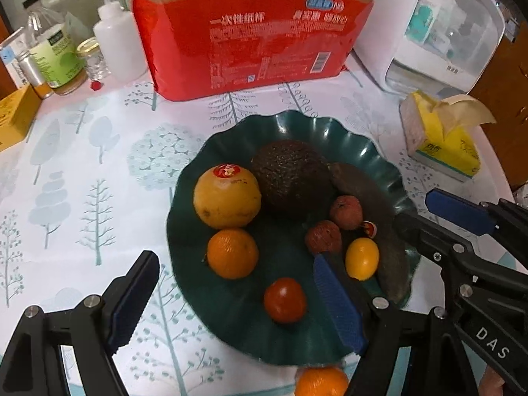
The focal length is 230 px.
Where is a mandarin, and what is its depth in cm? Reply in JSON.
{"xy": [232, 253], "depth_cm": 16.4}
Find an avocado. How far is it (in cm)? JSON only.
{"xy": [290, 177], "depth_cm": 16.6}
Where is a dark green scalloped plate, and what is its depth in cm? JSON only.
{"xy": [311, 125], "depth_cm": 23.6}
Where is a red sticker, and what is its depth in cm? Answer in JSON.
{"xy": [227, 172], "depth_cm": 17.2}
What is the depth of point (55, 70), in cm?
25.1
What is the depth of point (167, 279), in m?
0.19
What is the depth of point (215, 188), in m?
0.17
